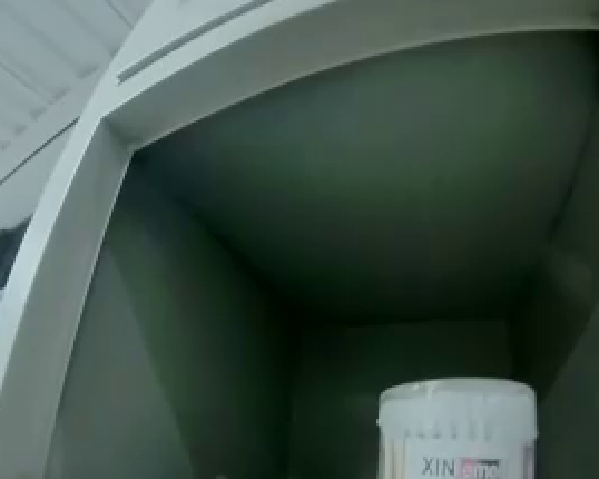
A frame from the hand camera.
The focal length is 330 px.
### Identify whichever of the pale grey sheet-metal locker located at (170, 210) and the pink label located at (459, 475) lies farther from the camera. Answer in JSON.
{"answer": "pale grey sheet-metal locker"}

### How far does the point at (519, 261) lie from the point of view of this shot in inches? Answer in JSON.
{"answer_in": 12.5}

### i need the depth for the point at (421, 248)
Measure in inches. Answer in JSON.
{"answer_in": 12.3}

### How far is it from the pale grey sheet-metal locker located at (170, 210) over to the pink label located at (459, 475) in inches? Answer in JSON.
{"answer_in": 9.7}

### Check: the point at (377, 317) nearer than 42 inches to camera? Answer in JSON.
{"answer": true}

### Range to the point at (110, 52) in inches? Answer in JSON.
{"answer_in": 60.6}

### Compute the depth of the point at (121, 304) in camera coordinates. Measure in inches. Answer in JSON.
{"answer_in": 7.4}

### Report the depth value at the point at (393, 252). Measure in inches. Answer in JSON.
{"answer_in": 12.7}

